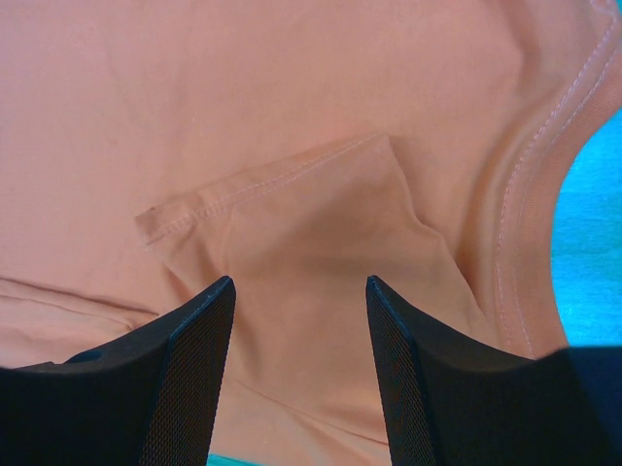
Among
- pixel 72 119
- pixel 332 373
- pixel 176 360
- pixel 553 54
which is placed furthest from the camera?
pixel 72 119

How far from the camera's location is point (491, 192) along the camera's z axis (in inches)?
7.29

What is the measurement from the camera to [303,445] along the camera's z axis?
0.755 ft

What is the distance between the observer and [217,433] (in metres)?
0.245

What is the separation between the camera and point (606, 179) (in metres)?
0.173

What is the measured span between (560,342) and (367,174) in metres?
0.127

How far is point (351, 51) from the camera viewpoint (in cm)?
19.2

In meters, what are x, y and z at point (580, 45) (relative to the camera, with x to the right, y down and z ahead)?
(0.119, -0.085, 0.168)

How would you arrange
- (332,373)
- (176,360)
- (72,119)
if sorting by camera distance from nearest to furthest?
(176,360) < (332,373) < (72,119)

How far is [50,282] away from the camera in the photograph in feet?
0.855

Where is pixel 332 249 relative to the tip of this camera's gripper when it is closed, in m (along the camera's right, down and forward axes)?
(0.016, -0.012, 0.059)

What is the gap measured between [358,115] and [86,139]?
0.171 meters

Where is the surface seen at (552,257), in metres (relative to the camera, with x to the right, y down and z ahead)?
(0.115, 0.011, 0.183)

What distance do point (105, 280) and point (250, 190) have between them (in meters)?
0.120

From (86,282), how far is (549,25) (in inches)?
11.80

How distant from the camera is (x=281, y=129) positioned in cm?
20.6

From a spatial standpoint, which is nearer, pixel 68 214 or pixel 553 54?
pixel 553 54

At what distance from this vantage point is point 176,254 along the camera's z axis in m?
0.233

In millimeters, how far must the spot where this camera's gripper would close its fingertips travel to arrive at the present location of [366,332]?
77

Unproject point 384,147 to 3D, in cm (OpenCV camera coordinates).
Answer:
(3.6, -4.5, 19.4)

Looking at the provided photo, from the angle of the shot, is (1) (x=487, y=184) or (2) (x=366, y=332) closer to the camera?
(1) (x=487, y=184)

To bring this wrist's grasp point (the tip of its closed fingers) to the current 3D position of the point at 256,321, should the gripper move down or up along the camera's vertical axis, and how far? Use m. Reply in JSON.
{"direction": "down", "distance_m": 0.031}

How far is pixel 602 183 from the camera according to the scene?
0.570 feet

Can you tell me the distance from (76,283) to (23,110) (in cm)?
11.9

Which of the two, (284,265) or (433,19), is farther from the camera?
(284,265)

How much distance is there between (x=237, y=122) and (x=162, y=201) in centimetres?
6.7

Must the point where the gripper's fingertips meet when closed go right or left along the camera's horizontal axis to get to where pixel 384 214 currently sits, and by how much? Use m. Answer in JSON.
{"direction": "right", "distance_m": 0.043}
